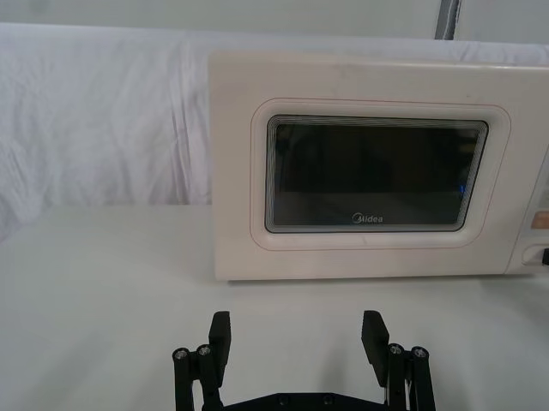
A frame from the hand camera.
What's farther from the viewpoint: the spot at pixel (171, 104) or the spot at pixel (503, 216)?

Depth comparison of the spot at pixel (171, 104) and the spot at pixel (503, 216): the farther is the spot at pixel (171, 104).

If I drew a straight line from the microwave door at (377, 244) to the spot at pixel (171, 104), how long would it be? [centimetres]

The actual distance between the microwave door at (377, 244) and the spot at pixel (171, 104) is close to 45.1 centimetres.

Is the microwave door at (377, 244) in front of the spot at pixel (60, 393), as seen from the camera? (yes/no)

No

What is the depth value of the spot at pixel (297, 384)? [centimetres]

Along the camera's viewing axis, the spot at pixel (297, 384) is 28.4 centimetres out.

